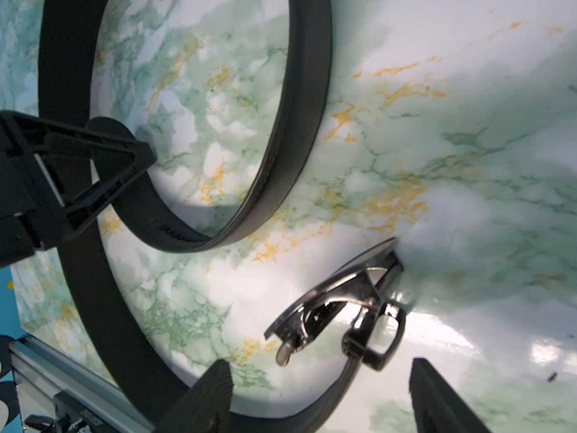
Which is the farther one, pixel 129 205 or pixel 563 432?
pixel 129 205

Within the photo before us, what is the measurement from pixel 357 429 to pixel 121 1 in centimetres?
32.3

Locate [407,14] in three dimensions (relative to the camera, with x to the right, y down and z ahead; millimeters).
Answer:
(52, -82, 116)

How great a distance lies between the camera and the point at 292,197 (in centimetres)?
15.7

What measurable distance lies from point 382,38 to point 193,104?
0.13 m

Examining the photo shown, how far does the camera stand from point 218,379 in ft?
0.27

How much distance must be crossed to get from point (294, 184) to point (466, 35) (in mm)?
97

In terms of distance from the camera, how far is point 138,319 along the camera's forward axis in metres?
0.26

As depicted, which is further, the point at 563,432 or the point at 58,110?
the point at 58,110

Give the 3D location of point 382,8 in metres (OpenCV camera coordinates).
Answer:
(0.043, -0.087, 0.122)

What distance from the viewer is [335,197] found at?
14.3cm

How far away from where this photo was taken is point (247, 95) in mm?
167

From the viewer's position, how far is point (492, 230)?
4.20 inches

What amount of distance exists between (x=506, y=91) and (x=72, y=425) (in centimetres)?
48.7

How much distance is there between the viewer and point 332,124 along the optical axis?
14.0cm

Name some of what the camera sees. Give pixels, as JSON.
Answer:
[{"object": "metal buckle", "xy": [355, 290]}]

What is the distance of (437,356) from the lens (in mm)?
123

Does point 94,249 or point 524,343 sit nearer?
point 524,343
